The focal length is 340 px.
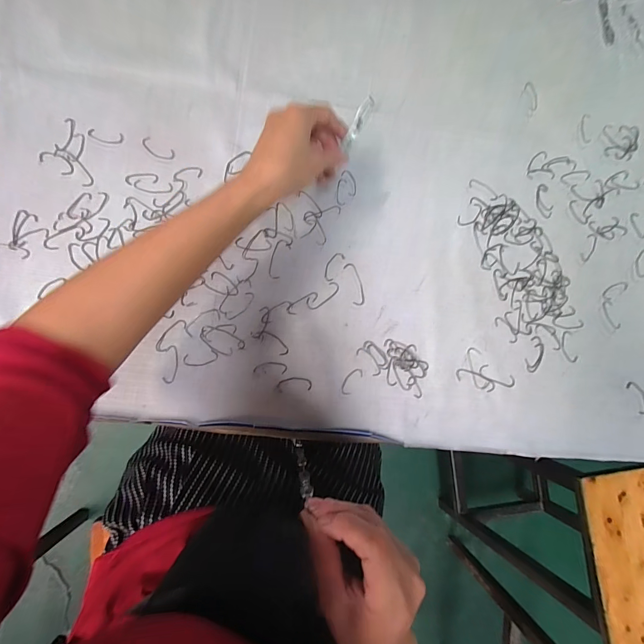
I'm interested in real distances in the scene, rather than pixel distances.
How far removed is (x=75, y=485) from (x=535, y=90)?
1.444 meters

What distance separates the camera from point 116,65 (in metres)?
0.405

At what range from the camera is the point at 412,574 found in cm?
21.7

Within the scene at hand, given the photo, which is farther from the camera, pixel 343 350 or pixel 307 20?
pixel 307 20

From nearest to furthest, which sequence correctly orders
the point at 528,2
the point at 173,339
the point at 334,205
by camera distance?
the point at 173,339 < the point at 334,205 < the point at 528,2

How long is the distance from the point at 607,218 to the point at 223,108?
50.3 centimetres

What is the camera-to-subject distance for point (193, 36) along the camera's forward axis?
1.366 feet

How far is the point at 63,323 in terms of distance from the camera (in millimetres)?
226

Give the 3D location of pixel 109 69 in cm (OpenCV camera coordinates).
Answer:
(-25.1, -29.8, 40.4)

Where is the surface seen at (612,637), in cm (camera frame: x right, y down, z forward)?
(47.6, 51.8, 56.1)

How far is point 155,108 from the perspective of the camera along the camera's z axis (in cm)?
40.2

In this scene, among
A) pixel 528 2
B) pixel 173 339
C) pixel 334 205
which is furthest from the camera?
pixel 528 2

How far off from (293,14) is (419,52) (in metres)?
0.168

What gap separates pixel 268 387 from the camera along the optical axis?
14.66 inches

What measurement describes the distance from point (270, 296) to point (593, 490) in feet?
2.079

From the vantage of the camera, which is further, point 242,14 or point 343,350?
point 242,14

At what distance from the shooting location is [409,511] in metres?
1.180

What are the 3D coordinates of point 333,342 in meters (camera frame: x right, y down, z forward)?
(0.013, 0.023, 0.386)

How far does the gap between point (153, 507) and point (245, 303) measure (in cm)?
25.9

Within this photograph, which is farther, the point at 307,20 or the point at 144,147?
the point at 307,20

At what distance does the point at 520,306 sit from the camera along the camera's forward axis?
16.37 inches

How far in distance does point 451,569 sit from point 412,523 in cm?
21.3

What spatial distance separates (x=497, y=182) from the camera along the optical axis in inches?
16.99
